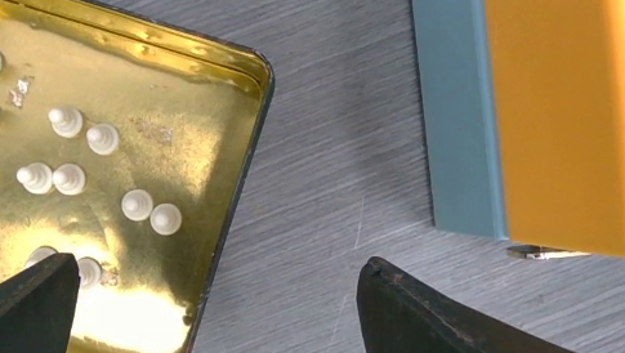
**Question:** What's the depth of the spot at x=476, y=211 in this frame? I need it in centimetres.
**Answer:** 24.8 cm

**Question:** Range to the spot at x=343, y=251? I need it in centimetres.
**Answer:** 29.6 cm

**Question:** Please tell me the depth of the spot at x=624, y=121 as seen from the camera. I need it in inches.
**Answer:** 6.3 in

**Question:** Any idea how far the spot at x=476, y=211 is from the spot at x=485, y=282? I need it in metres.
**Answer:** 0.075 m

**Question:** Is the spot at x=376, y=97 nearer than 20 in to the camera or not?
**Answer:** yes

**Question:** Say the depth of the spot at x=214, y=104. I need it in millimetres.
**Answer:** 285 mm

